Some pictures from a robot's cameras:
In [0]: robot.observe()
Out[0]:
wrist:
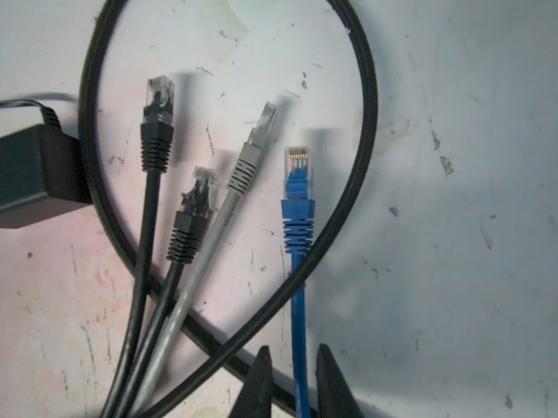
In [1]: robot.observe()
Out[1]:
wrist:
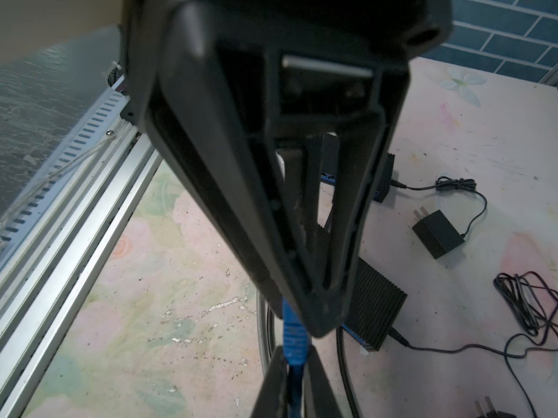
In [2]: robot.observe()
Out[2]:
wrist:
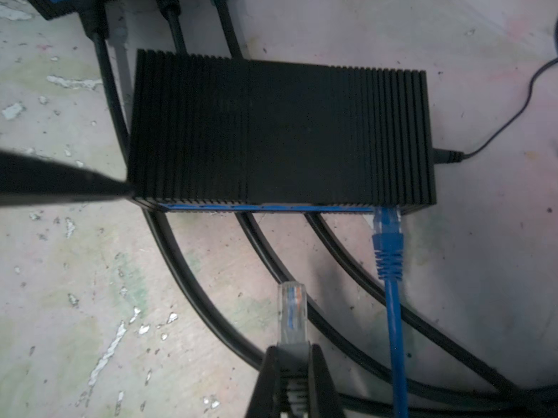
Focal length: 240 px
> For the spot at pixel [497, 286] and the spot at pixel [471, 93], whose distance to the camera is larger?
the spot at pixel [471, 93]
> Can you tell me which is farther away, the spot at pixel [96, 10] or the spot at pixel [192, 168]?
the spot at pixel [96, 10]
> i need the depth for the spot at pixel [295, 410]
roughly 82 mm
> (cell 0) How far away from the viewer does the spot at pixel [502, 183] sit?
roughly 108 mm
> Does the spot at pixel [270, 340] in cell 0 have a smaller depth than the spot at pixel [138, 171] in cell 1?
yes
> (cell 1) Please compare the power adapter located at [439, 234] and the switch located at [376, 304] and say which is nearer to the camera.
the switch
